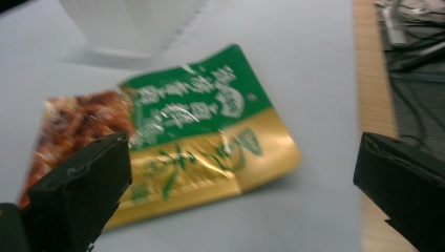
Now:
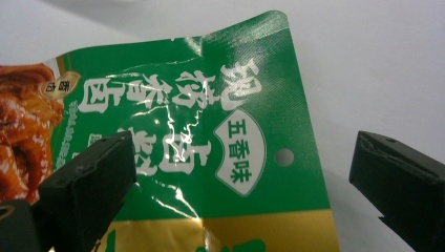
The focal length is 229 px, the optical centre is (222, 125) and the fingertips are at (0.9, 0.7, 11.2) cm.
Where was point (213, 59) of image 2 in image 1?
[205, 69]
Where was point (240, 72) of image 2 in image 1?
[221, 72]
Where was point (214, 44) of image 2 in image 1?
[204, 63]
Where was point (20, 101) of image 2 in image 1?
[105, 106]
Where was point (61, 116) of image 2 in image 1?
[133, 107]
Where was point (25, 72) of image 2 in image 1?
[100, 95]
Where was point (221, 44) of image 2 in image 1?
[208, 62]
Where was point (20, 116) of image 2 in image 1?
[108, 112]
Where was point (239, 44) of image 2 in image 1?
[217, 60]
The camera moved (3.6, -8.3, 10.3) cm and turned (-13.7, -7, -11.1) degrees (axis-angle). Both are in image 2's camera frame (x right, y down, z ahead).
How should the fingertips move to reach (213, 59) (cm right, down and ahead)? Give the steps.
Same point in image 1: (205, 69)
Lens distortion: small
Without the rotation = (205, 69) rotated by (13.7, 7, 11.1) degrees = (251, 7)
Disparity in y = 7 − 59 = -52 px
Pixels from centre = 7 − 125 = -118 px
Depth = (focal length × move down − pixels from centre × move ahead) / disparity = (229 × (-8.3) − (-118) × 10.3) / (-52) = (-1900.7 − (-1215.4)) / (-52) = -685.3 / (-52) = 13.2 cm
Right of the camera = (x − centre x) × depth / focal length = (213 − 222) × 13.2 / 229 = -0.5 cm
Down from the camera = (y − centre y) × depth / focal length = (59 − 125) × 13.2 / 229 = -3.8 cm
Offset = (right, down, depth) − fingertips = (-0.5, -3.8, 13.2) − (0.9, 0.7, 11.2) = (-1.4, -4.5, 2.0) cm
Would the fingertips close on that exact spot? no
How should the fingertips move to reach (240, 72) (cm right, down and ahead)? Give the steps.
Same point in image 1: (221, 72)
Lens distortion: small
Without the rotation = (221, 72) rotated by (13.7, 7, 11.1) degrees = (267, 13)
Disparity in y = 13 − 72 = -59 px
Pixels from centre = 13 − 125 = -112 px
Depth = (focal length × move down − pixels from centre × move ahead) / disparity = (229 × (-8.3) − (-112) × 10.3) / (-59) = (-1900.7 − (-1153.6)) / (-59) = -747.1 / (-59) = 12.7 cm
Right of the camera = (x − centre x) × depth / focal length = (240 − 222) × 12.7 / 229 = 1.0 cm
Down from the camera = (y − centre y) × depth / focal length = (72 − 125) × 12.7 / 229 = -2.9 cm
Offset = (right, down, depth) − fingertips = (1.0, -2.9, 12.7) − (0.9, 0.7, 11.2) = (0.1, -3.6, 1.5) cm
Would the fingertips close on that exact spot? no
